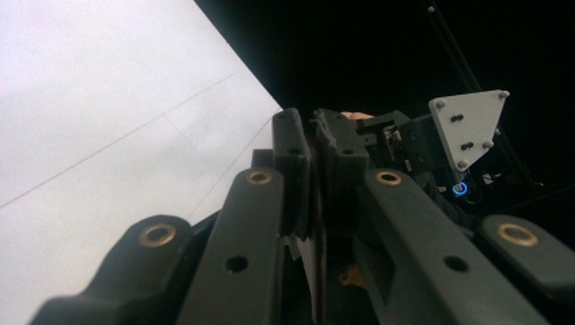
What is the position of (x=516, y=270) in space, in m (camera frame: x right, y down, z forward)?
(0.042, 0.020, 0.053)

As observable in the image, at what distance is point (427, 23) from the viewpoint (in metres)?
0.99

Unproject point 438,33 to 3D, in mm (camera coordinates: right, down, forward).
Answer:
(515, -442, 996)

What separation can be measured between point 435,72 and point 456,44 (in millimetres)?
109

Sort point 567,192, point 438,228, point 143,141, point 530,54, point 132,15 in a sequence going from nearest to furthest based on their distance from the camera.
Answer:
point 438,228 < point 143,141 < point 132,15 < point 530,54 < point 567,192

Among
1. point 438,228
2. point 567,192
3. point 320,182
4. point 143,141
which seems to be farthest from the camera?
point 567,192

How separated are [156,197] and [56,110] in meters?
0.10

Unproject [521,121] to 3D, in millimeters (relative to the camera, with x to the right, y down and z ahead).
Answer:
(869, -155, 1085)

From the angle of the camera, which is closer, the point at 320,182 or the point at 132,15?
the point at 320,182

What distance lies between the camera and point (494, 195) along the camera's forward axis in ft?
4.06

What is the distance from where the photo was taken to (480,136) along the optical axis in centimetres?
21.9

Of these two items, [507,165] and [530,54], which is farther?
[507,165]

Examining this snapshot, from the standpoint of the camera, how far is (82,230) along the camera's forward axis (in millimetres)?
201

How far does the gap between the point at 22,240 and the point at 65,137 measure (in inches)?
3.23

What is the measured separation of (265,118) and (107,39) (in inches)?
9.43

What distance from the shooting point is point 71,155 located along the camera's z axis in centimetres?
21.9

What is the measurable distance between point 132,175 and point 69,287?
0.10 metres

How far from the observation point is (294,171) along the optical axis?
0.294 ft

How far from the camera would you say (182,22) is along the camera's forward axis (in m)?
0.42

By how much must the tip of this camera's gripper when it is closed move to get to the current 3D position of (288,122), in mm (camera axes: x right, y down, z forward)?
(-4, -10, 3)

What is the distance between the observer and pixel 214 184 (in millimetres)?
321

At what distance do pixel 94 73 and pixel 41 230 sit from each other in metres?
0.15

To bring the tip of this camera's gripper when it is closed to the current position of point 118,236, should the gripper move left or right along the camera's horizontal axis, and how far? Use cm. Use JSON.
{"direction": "left", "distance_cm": 13.1}

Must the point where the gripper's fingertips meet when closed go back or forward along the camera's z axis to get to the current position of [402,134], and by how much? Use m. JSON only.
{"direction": "forward", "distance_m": 0.147}

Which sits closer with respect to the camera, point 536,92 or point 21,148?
point 21,148

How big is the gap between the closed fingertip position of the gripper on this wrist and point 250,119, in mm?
344

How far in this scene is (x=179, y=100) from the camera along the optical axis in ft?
1.12
